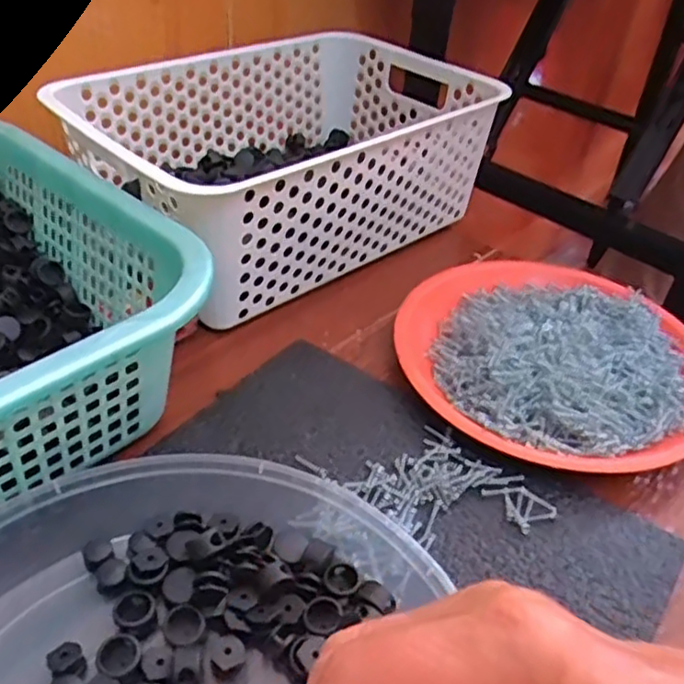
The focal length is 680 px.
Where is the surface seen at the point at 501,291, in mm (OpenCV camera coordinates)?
(110, -35, 468)

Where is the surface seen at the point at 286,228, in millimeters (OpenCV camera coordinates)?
(-35, -71, 426)

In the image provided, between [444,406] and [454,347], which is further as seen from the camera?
[454,347]

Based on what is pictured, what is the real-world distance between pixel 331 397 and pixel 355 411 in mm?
17

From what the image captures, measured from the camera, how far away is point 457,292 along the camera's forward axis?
473 mm

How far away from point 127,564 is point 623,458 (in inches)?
9.91

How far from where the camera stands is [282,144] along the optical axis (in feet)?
2.05

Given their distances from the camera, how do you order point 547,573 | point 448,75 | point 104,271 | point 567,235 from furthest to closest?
1. point 567,235
2. point 448,75
3. point 104,271
4. point 547,573

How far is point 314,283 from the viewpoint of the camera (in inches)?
19.05

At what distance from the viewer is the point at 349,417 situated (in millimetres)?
394

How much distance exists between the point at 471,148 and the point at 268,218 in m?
0.20

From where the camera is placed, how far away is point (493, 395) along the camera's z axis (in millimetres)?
381

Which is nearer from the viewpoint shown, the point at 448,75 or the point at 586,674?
the point at 586,674

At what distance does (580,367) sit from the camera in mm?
389

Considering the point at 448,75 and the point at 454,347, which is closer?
the point at 454,347

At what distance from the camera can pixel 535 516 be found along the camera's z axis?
34.1 cm

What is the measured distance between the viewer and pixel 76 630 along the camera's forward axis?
0.28m

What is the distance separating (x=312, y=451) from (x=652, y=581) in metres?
0.18

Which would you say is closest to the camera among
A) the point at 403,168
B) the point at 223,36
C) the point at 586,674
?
the point at 586,674

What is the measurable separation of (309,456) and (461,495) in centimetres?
8.2

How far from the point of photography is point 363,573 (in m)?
0.31

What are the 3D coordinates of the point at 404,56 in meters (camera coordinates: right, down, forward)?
(0.053, -0.241, 0.573)

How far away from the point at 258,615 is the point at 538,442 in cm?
17.3
